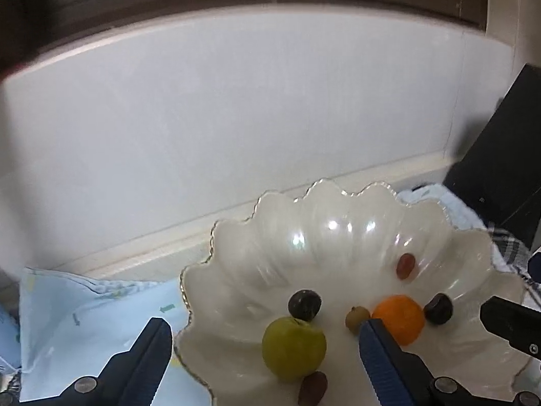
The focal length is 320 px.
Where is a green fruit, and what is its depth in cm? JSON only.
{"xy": [293, 346], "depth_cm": 20.7}
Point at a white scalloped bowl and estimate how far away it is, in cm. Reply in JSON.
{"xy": [338, 244], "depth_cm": 31.6}
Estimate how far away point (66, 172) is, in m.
0.219
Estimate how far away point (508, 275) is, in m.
0.213
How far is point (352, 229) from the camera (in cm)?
31.6
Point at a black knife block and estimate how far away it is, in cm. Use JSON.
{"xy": [506, 177], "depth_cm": 29.9}
